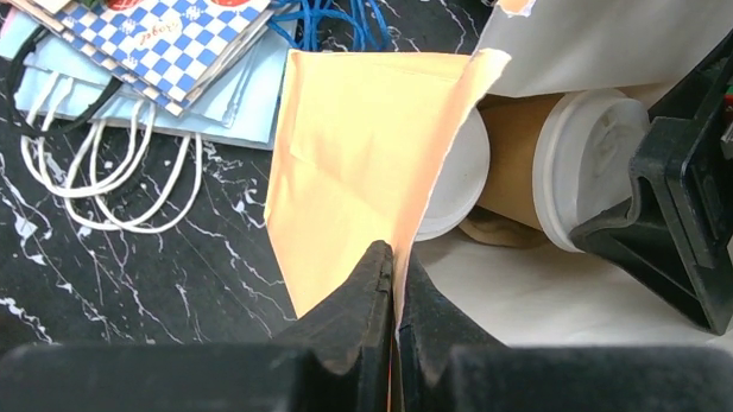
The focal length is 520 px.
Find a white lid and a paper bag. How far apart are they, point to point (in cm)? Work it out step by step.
White lid: pixel (593, 131), depth ≈ 25.5 cm
Paper bag: pixel (621, 2), depth ≈ 20.6 cm
Difference across the image ≈ 4.6 cm
Depth difference = 25.5 − 20.6 = 4.9 cm
Straight-line distance = √(difference across the image² + depth difference²) = √(4.6² + 4.9²) = 6.7 cm
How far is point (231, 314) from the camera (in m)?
0.403
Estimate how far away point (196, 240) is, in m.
0.416
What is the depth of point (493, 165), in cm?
29.2
